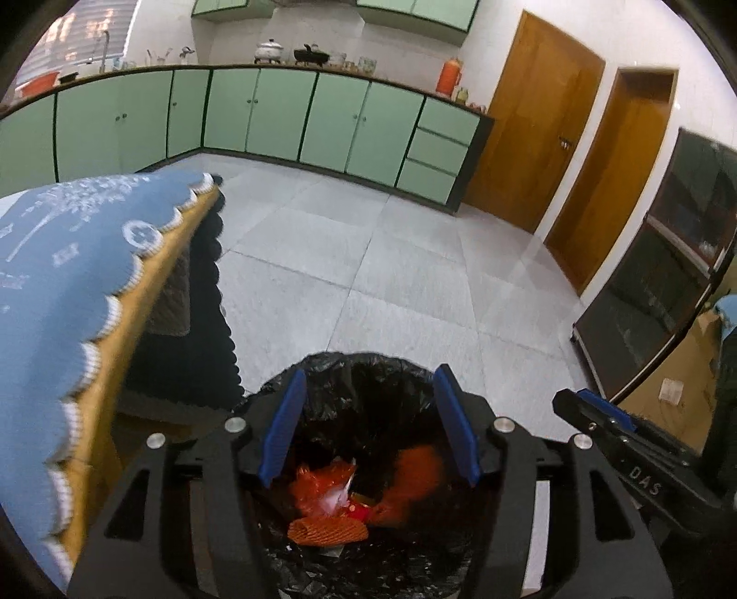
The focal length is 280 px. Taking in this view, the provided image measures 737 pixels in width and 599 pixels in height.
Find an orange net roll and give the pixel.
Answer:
(327, 530)

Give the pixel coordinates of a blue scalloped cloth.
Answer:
[69, 258]

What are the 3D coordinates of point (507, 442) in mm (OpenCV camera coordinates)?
(37, 38, 63)

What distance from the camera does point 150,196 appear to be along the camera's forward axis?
176 millimetres

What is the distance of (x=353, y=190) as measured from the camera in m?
1.76

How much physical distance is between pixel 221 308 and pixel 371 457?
32.8 cm

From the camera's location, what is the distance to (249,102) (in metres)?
1.58

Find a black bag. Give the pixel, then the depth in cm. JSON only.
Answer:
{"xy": [369, 364], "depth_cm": 38.0}

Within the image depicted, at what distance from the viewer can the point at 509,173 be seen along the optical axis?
209.9 centimetres

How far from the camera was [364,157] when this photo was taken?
177.0cm

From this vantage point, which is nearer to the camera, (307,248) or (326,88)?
(307,248)

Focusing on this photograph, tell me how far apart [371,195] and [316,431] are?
1688 mm

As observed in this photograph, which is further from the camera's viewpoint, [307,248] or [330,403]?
[307,248]

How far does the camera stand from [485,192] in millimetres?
2254

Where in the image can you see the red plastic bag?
(323, 484)

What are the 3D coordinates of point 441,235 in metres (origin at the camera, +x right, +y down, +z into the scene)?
(0.412, -0.389, 1.586)

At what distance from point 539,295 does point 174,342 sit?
163.3 cm

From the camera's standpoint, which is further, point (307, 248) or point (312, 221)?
point (312, 221)

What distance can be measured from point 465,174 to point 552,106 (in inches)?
48.28

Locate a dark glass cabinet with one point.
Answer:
(668, 295)

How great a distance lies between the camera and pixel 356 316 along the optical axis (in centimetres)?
90.3

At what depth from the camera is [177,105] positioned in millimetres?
1295
